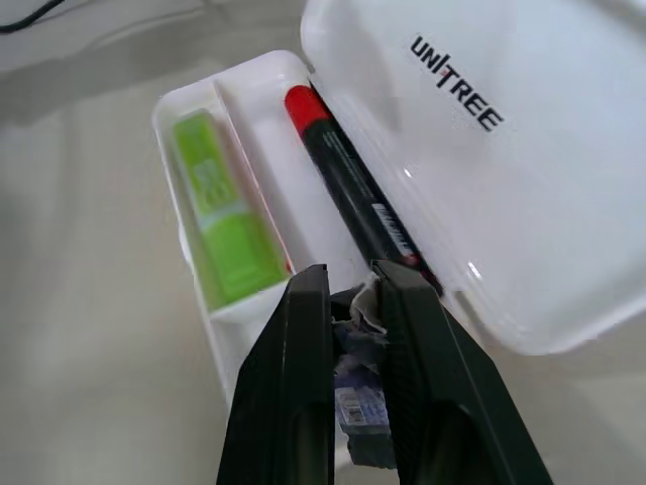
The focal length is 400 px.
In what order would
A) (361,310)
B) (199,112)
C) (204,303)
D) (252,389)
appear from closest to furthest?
(252,389) → (361,310) → (204,303) → (199,112)

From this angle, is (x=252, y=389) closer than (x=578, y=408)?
Yes

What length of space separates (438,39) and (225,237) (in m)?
0.117

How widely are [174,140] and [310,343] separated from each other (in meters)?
0.182

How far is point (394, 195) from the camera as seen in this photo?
0.174 meters

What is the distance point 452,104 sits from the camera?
0.491 ft

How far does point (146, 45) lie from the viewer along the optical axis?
0.920 feet

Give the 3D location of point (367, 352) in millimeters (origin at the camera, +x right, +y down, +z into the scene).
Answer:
(10, 22, 80)

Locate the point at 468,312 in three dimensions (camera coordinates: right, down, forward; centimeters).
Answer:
(5.6, 2.7, 14.7)

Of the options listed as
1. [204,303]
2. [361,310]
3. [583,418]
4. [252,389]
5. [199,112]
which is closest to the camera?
[252,389]

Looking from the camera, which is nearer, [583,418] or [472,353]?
[472,353]

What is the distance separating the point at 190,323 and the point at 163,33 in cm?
22.3

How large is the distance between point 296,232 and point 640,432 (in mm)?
145

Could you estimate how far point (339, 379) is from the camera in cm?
8.3

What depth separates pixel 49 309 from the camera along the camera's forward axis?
0.192 meters

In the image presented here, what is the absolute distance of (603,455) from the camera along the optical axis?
0.123 m

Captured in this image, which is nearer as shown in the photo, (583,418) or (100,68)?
(583,418)

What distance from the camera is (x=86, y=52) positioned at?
0.948 feet

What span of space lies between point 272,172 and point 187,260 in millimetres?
63

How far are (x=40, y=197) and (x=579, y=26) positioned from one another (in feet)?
0.878

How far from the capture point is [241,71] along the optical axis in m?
0.227

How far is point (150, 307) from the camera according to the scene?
0.184 meters

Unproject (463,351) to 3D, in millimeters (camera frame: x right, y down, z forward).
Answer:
(24, 18, 66)
